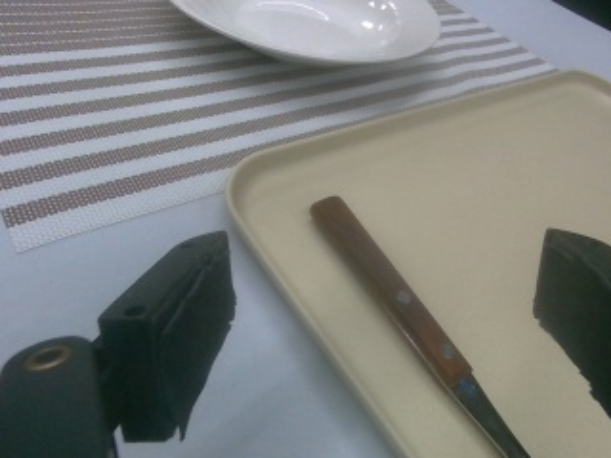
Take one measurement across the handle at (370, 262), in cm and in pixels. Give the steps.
Physical span ≈ 9.8 cm
Endpoints: (322, 200), (460, 378)
Span in the image = √((460 − 322)² + (378 − 200)²) = 225 px
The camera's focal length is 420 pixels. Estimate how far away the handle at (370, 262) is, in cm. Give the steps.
Distance from the camera = focal length × physical span / span in the image = 420 × 9.8 / 225 = 18.3 cm
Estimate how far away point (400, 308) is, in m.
0.170
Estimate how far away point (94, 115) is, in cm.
22.3
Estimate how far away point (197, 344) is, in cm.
7.9
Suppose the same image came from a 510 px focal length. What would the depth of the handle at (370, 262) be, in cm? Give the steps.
Distance from the camera = focal length × physical span / span in the image = 510 × 9.8 / 225 = 22.2 cm
